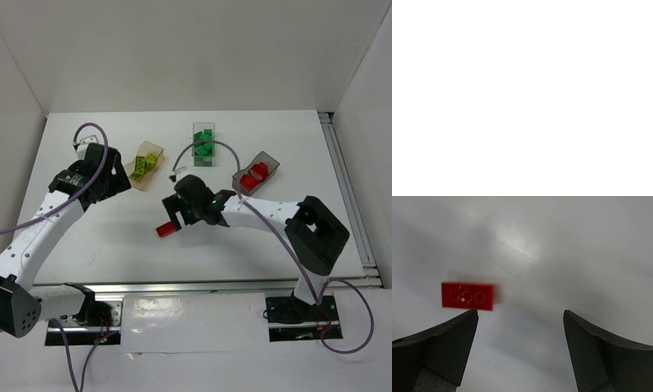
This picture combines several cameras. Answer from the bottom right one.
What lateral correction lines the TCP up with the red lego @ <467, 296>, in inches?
2.5 in left
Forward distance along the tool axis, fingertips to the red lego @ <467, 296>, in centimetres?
Approximately 3.6 cm
